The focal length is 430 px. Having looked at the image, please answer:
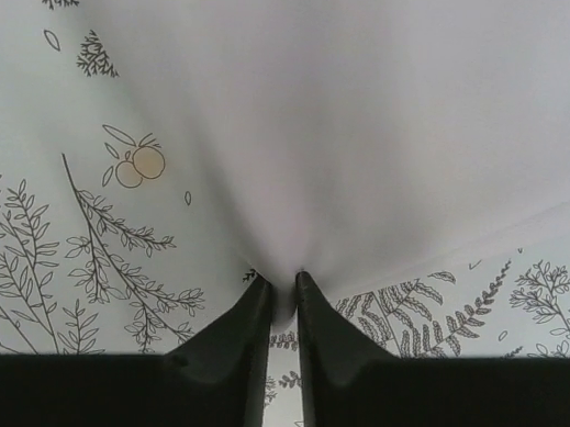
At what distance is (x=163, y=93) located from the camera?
12.3cm

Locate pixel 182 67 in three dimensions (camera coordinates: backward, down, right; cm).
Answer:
(-12.0, -4.0, -2.8)

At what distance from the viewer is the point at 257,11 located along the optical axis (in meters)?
0.116

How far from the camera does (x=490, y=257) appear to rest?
15.5 cm

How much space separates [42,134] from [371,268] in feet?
0.369

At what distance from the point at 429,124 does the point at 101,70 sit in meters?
0.097

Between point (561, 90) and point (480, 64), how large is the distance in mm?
28

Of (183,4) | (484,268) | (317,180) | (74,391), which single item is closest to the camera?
(74,391)

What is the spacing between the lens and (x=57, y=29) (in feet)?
0.381

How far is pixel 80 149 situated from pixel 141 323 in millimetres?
64

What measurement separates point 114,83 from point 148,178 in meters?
0.029

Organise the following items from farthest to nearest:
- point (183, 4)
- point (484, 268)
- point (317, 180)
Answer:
point (484, 268)
point (317, 180)
point (183, 4)

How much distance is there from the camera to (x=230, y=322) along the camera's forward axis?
3.84 inches

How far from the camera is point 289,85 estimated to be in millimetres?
124

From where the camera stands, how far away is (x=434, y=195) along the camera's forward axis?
14.0 centimetres

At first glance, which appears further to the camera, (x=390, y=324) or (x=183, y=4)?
(x=390, y=324)

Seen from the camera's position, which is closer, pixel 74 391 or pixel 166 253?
pixel 74 391

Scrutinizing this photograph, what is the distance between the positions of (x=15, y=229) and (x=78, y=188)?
2.6 centimetres

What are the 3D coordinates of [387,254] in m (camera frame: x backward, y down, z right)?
(-0.148, 0.014, 0.035)

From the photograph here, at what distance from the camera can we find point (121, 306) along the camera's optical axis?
151 millimetres

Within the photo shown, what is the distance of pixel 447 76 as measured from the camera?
126 millimetres

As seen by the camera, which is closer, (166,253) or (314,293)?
(314,293)

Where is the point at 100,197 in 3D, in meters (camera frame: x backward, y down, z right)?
(-0.135, -0.005, -0.058)
